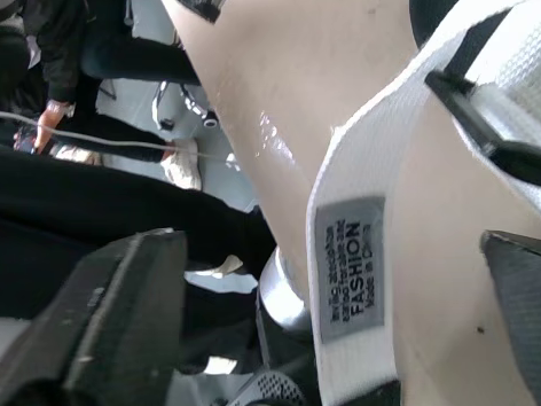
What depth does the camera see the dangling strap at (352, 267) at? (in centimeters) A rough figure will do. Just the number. 11
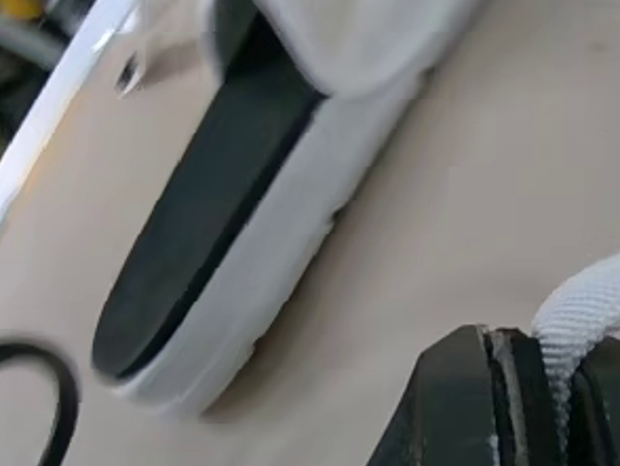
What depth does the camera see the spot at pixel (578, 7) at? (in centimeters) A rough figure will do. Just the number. 21
